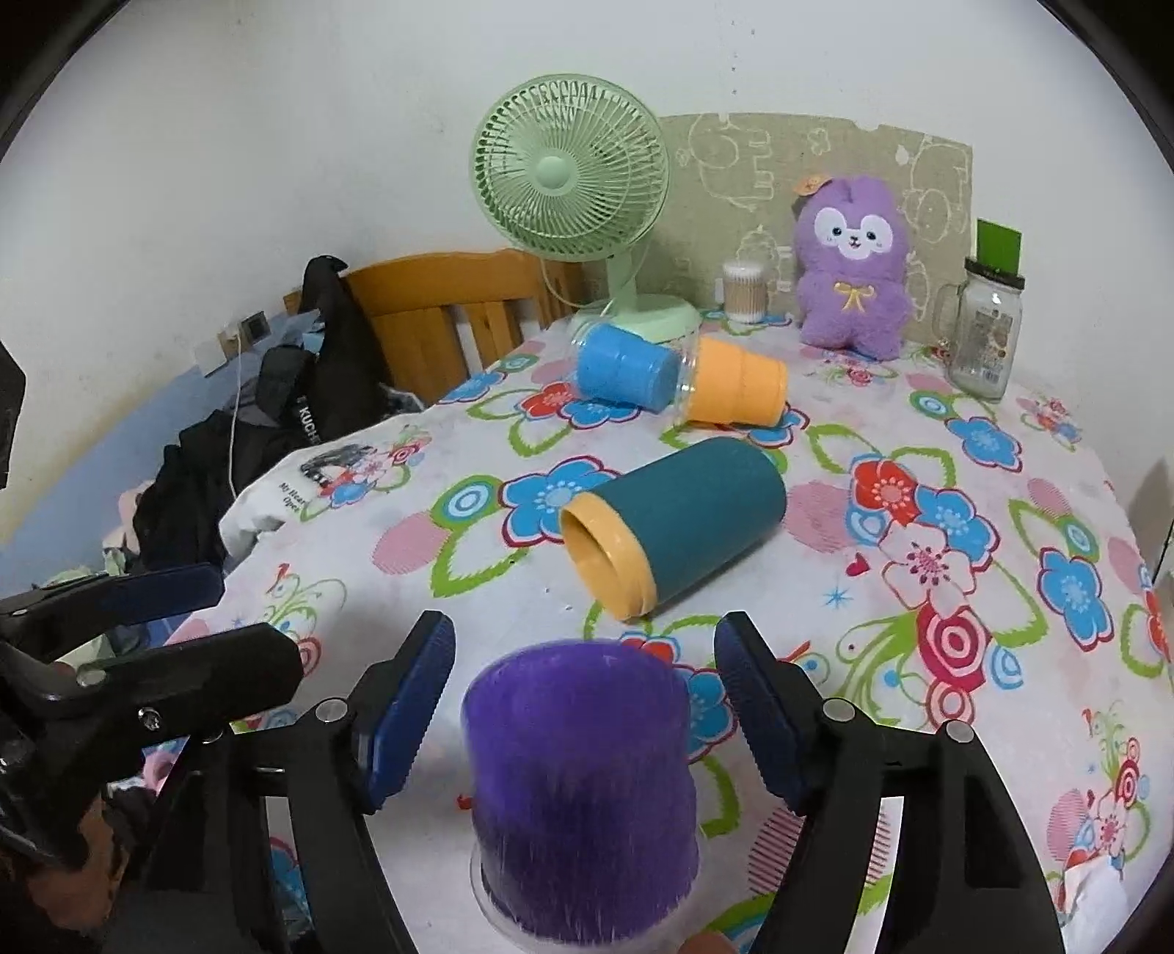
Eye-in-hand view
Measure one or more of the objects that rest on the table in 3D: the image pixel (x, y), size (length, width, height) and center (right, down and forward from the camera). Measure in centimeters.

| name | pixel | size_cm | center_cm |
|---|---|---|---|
| teal cylindrical container | [645, 536] | [10.2, 6.8, 5.7] | [4.7, 2.3, 22.7] |

